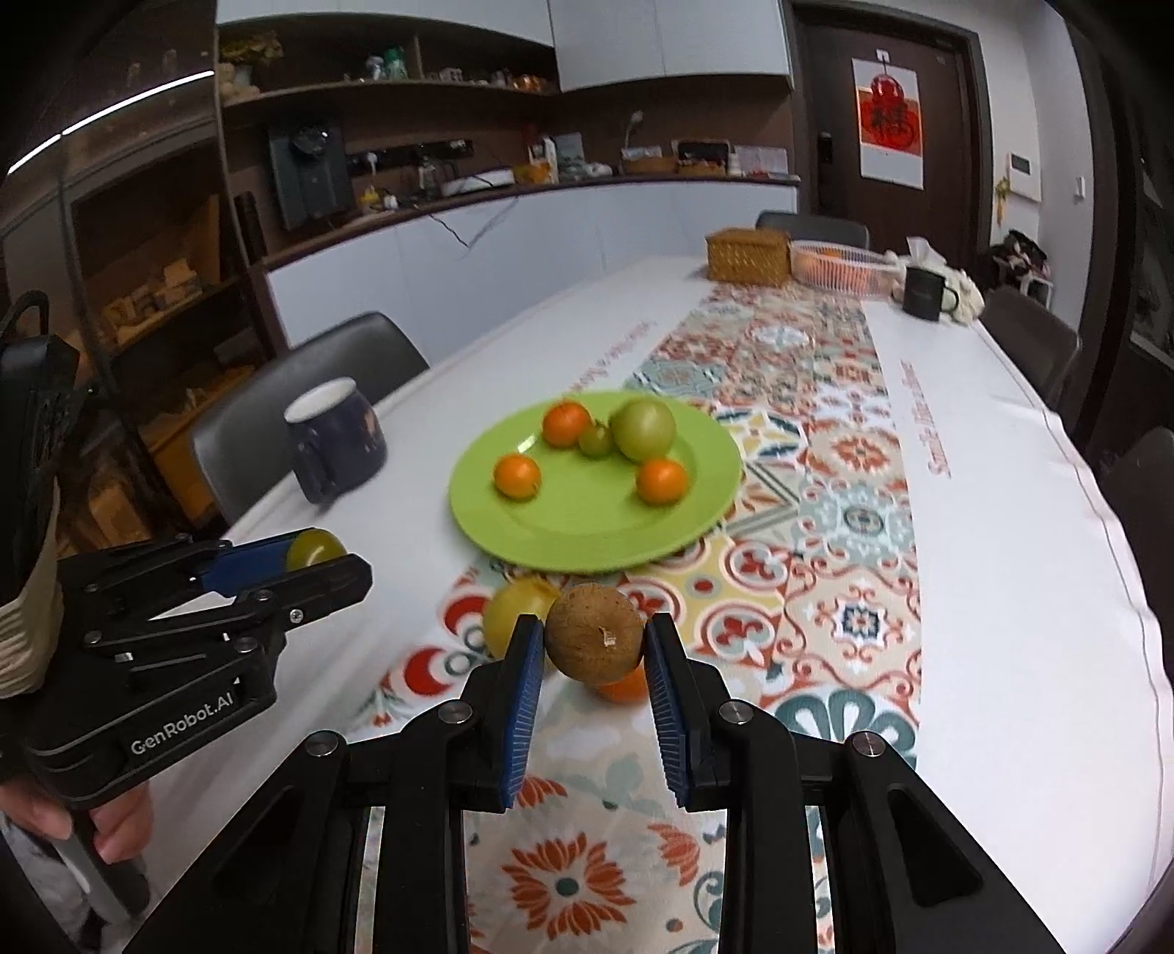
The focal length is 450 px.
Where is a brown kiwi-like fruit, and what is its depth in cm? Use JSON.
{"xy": [593, 624], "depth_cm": 11.2}
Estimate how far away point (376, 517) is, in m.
0.35
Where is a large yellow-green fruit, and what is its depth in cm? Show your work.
Location: (527, 594)
Endpoints: (484, 639), (547, 581)
Span in pixels = √((547 - 484)² + (639 - 581)²) = 86 px
Real span ≈ 4.3 cm
Depth = focal length × real span / span in pixels = 450 × 4.3 / 86 = 22.5 cm
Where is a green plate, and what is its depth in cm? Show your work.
Location: (588, 521)
Endpoints: (449, 487), (738, 485)
Span in pixels = √((738 - 449)² + (487 - 485)²) = 289 px
Real span ≈ 21.3 cm
Depth = focal length × real span / span in pixels = 450 × 21.3 / 289 = 33.2 cm
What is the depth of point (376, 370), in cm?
57.4
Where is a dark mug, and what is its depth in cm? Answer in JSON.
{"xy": [340, 448], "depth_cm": 35.8}
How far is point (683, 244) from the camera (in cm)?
175.0
